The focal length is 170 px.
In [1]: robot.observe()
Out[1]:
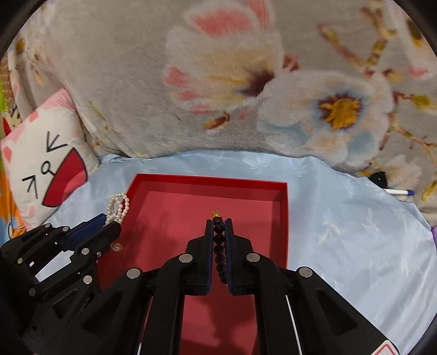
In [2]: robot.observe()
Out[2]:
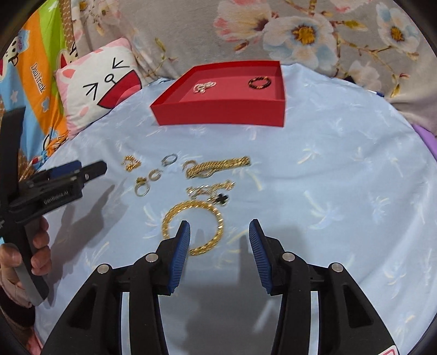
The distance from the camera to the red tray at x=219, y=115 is 262 mm.
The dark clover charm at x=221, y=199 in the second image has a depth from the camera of 173 mm.
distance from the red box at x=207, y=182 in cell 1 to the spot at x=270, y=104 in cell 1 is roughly 144 mm
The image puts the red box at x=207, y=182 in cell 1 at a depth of 247 mm.
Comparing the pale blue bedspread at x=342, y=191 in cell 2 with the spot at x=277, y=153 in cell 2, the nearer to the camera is the pale blue bedspread at x=342, y=191 in cell 2.
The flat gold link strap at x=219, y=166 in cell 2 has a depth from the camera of 205 mm.
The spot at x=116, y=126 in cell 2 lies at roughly 370 mm from the camera.
